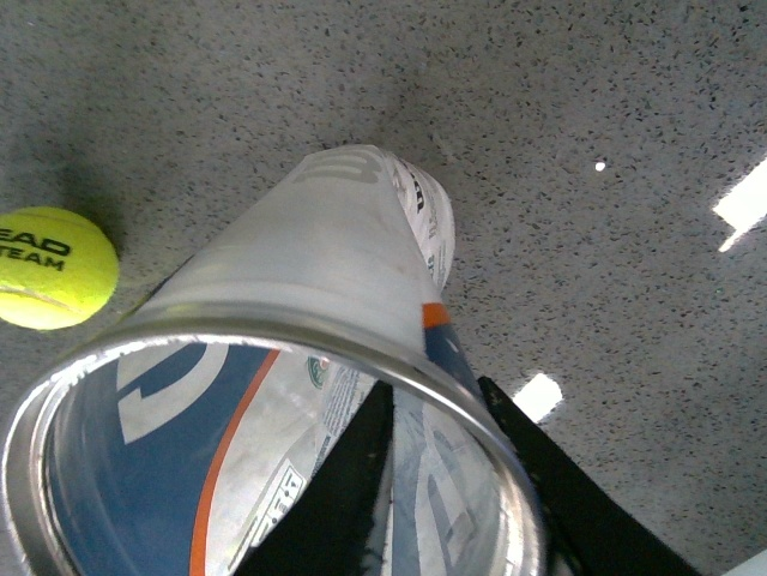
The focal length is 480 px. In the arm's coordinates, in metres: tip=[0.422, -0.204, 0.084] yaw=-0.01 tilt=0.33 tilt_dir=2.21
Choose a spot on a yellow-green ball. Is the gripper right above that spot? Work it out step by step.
Yellow-green ball: pixel (60, 269)
Where the gripper would land: (460, 256)
Offset right in the image ~ -0.197 m
Offset up in the image ~ -0.006 m
Image right, in the arm's axes = (cos(yaw), sin(yaw)) = (cos(-0.01), sin(-0.01)) = (1.000, -0.010)
Image up, in the arm's axes = (-sin(yaw), cos(yaw)) = (0.010, 1.000)
Move = offset right * image right + offset up * image up = -0.197 * (1.000, -0.010) + (-0.006) * (0.010, 1.000) = (-0.197, -0.004) m
New position = tip + move = (0.422, -0.204) + (-0.197, -0.004) = (0.225, -0.208) m
Length of the move = sqrt((-0.197)**2 + (-0.004)**2) = 0.197 m
Lined up (within 0.02 m)? 0.197 >= 0.02, so no
